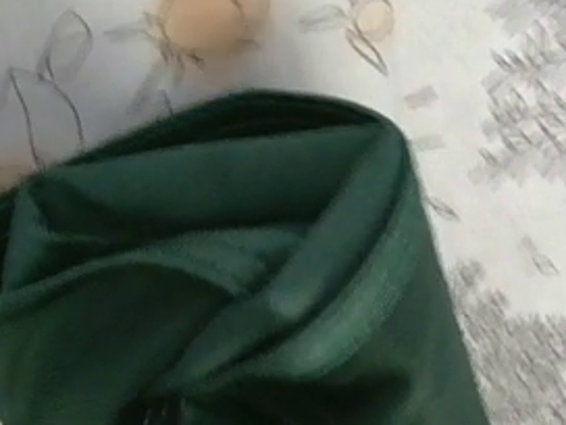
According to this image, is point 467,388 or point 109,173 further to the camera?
point 467,388

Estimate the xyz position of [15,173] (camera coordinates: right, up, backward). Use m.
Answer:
(-0.043, 0.006, -0.143)

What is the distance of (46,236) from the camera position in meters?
0.134

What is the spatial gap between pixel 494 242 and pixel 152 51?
0.299 ft

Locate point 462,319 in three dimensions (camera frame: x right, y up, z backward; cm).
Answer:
(4.1, -2.5, -20.5)

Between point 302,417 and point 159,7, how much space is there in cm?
6.7

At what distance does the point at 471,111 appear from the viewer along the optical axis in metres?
0.178

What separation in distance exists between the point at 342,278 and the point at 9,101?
0.189ft

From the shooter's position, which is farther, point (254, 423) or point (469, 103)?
point (469, 103)

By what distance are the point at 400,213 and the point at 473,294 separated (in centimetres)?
7.5

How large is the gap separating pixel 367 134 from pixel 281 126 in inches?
0.74

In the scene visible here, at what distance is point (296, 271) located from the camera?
12.8cm

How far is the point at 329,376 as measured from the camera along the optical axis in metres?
0.134

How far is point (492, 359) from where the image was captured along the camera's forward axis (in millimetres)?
216

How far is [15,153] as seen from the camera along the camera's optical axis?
0.463 feet

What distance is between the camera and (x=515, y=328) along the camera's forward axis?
0.214m

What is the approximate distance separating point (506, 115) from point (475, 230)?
26 millimetres

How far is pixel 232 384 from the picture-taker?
13.2cm

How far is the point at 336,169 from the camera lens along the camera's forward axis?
13.8cm

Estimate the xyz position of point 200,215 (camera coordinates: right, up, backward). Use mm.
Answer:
(-13, -1, -138)
